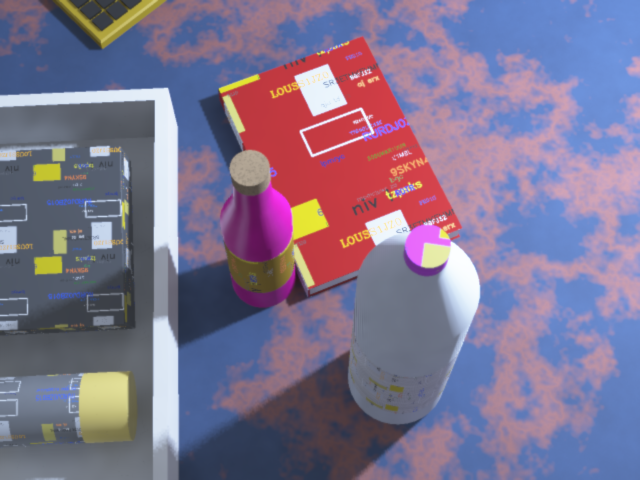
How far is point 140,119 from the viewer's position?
3.451ft

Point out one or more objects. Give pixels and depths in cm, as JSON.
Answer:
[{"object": "bottle", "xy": [258, 233], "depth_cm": 87.6}]

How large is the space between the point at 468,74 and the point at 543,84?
77mm

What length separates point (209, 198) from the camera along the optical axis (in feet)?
3.487

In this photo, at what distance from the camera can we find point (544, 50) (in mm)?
1129

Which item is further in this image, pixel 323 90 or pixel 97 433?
pixel 323 90

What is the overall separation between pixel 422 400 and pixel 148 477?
0.251m

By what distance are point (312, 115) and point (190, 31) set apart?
0.171 metres

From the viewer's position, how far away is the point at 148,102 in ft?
3.357

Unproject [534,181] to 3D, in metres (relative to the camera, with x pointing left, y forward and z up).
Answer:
(-0.210, 1.071, 0.057)

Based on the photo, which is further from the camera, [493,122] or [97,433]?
[493,122]

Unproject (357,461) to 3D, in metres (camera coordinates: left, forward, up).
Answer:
(-0.033, 0.964, -0.195)

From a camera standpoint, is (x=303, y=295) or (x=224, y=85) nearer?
(x=303, y=295)

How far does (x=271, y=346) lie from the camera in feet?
3.297

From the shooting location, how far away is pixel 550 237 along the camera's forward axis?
1.048 metres

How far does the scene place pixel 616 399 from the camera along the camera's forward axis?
3.236ft

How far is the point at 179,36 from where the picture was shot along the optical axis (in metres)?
1.135

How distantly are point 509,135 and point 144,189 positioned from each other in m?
0.365
